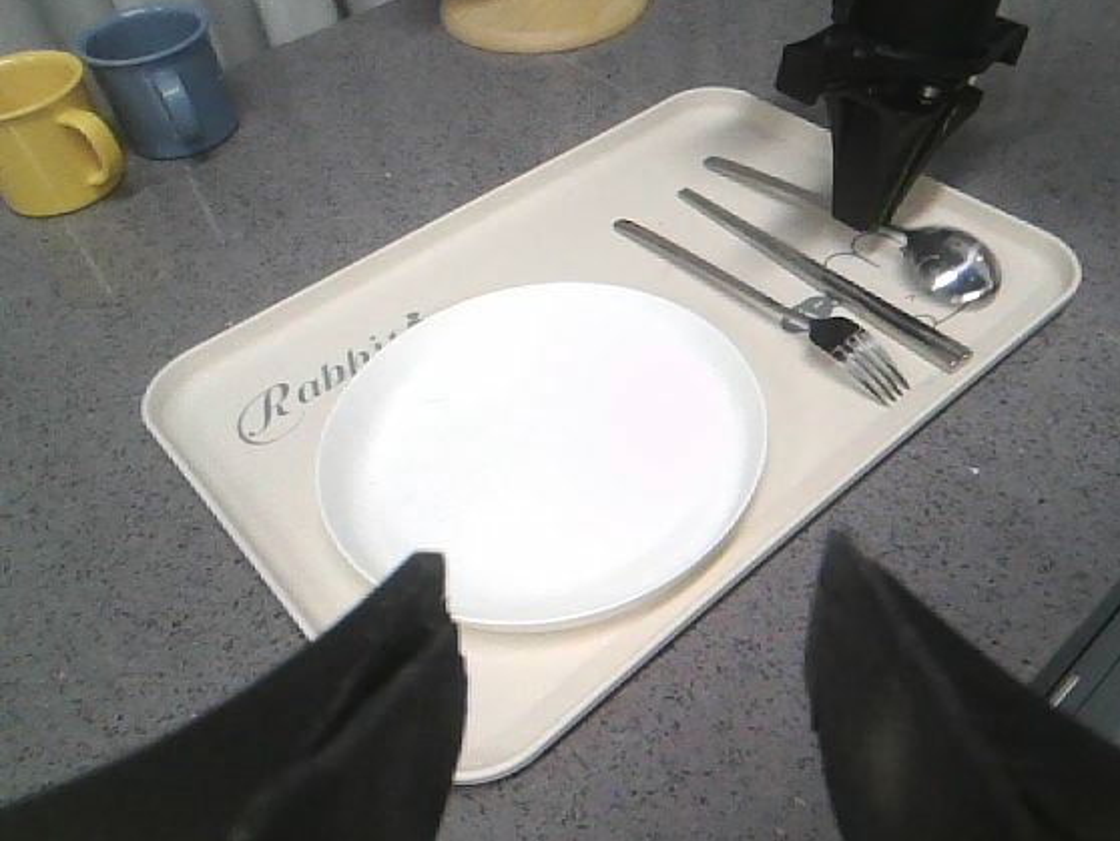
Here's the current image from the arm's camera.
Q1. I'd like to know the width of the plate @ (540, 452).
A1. Somewhere near 18.0 centimetres.

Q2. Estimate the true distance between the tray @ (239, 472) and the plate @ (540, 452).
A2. About 12.9 centimetres, straight-line.

